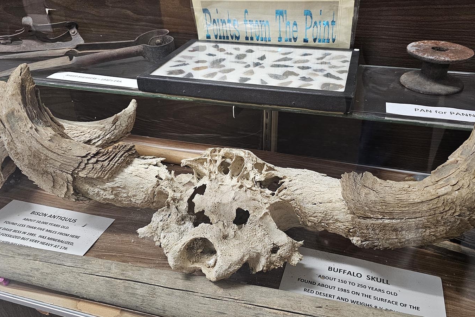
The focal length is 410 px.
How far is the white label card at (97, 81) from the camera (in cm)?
114.3
